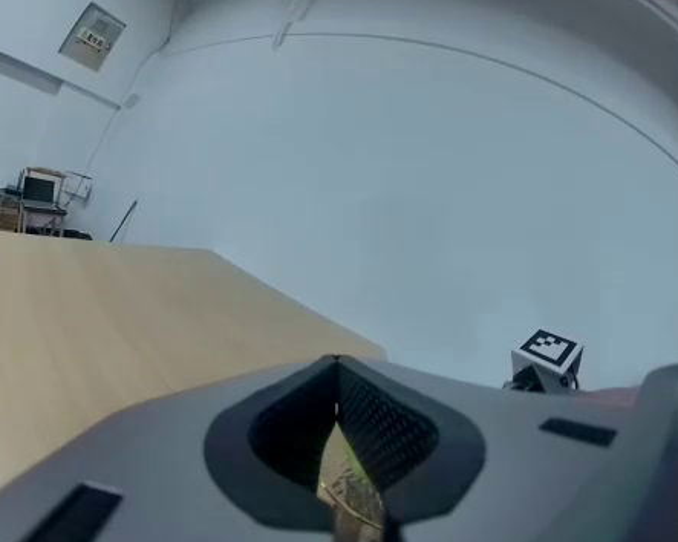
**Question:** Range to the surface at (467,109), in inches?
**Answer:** 30.5 in

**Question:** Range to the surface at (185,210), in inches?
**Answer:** 49.1 in

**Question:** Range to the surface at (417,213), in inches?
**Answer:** 34.3 in

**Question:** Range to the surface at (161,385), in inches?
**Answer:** 13.0 in

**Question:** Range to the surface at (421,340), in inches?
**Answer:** 35.2 in

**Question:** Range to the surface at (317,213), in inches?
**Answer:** 39.2 in

